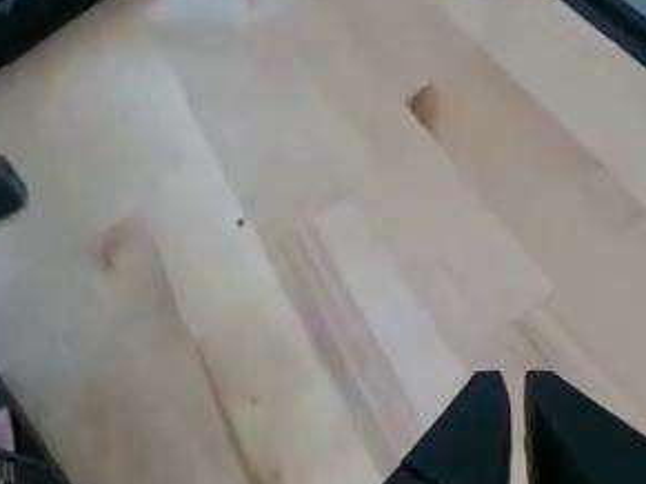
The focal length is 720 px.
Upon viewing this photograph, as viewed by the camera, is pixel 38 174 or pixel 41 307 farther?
pixel 38 174

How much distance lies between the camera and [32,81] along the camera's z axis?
0.501 m

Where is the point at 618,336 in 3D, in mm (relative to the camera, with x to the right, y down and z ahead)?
(104, 33, 240)

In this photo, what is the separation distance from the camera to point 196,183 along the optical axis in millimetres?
382

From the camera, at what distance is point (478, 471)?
7.0cm

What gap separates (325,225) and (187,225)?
7.7 cm

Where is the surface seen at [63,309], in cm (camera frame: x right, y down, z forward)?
(-12.5, 3.4, 37.6)

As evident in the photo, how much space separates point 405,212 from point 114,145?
0.194 m

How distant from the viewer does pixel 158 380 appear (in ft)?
1.069

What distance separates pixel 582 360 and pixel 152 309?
200 mm

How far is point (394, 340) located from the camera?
11.11 inches

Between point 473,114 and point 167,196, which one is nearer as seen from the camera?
point 473,114

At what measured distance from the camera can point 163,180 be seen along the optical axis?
0.394 m

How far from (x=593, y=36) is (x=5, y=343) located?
1.049 ft

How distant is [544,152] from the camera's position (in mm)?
296

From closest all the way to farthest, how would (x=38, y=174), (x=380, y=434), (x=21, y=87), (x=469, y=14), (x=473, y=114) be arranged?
(x=380, y=434)
(x=473, y=114)
(x=469, y=14)
(x=38, y=174)
(x=21, y=87)

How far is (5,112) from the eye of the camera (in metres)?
0.494

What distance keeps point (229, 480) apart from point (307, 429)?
0.036m

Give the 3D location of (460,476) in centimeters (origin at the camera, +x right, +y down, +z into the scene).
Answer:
(1.4, 2.3, 6.9)

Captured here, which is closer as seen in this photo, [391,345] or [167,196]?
[391,345]

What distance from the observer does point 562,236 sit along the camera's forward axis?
0.272 metres

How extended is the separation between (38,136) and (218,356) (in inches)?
8.76

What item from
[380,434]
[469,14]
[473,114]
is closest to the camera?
[380,434]
